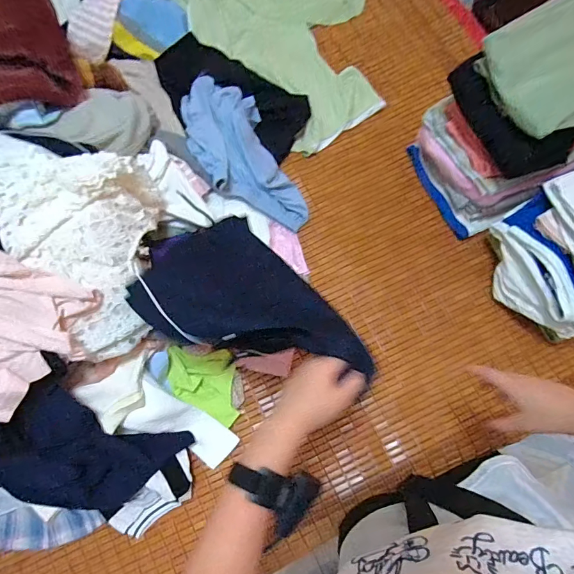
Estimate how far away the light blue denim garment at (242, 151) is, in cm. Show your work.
Edge pixels: (205, 75), (283, 226)
Actual size: about 37.3 cm
Size in pixels = sqrt((283 - 205)^2 + (226 - 75)^2) = 170 px
Focal length: about 380 px
Depth = focal length * actual size / size in pixels = 380 * 37.3 / 170 = 83.4 cm
